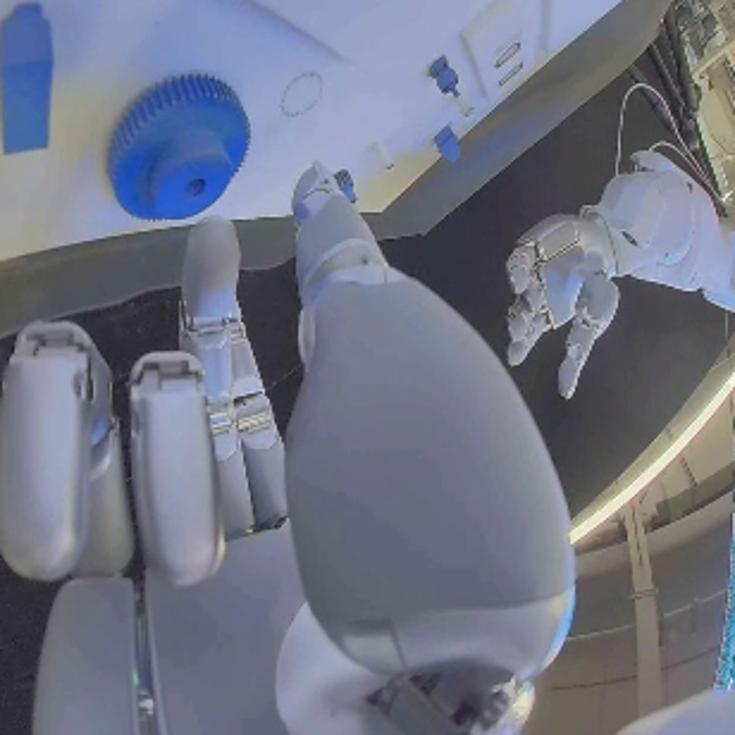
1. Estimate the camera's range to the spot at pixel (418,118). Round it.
About 22 cm
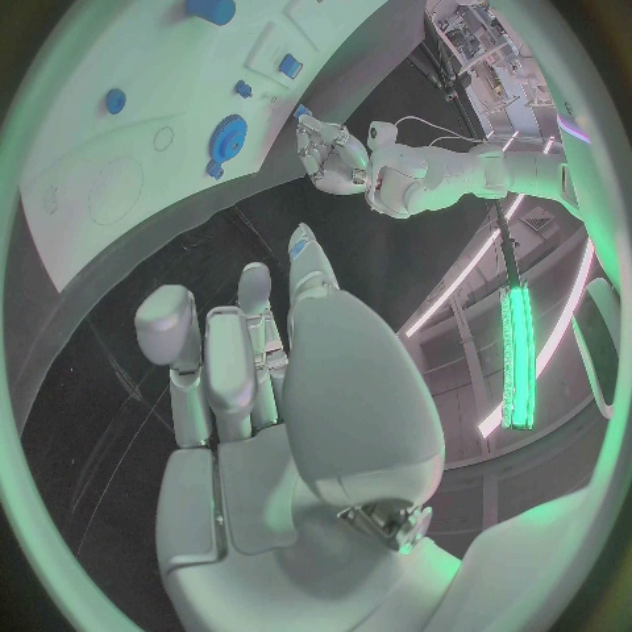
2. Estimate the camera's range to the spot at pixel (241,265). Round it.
About 74 cm
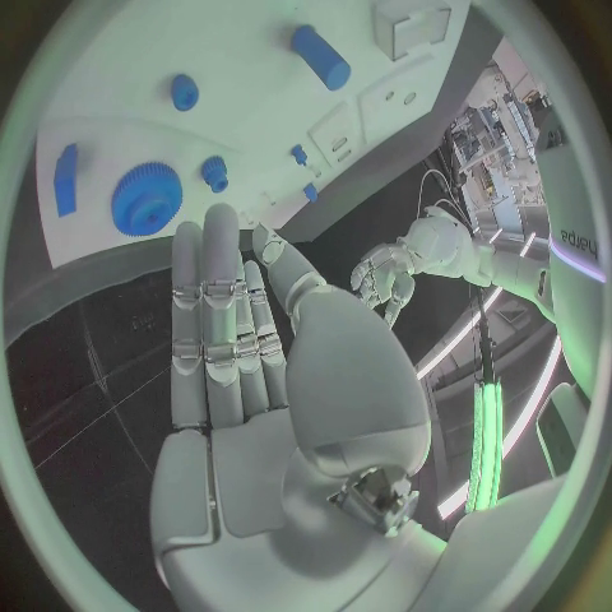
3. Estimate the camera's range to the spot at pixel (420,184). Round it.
About 56 cm
